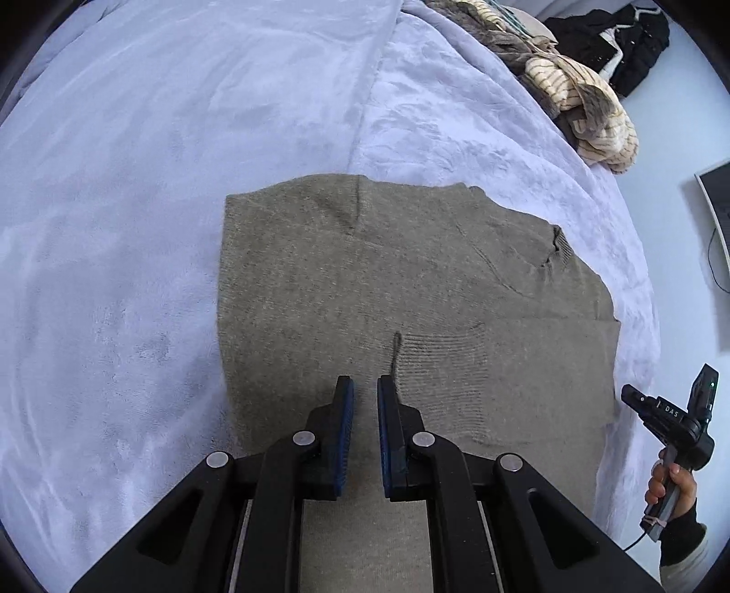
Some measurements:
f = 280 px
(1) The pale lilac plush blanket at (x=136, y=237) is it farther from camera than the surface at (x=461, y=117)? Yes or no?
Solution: no
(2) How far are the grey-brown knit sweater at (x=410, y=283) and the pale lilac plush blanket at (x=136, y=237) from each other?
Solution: 7.6 inches
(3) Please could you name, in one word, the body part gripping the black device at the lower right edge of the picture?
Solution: Hand
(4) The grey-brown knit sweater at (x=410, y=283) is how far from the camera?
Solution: 7.5 inches
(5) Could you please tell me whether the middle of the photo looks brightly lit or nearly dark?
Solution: Brightly lit
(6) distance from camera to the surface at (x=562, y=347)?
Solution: 9.6 inches
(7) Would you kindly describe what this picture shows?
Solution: A wide-angle view shows a partly folded grey-brown knit garment on a pale lilac plush cover, with black gripper jaws in the foreground and a hand holding another black device at the right.
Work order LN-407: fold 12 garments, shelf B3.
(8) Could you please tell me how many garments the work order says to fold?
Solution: The work order says to fold 12 garments.
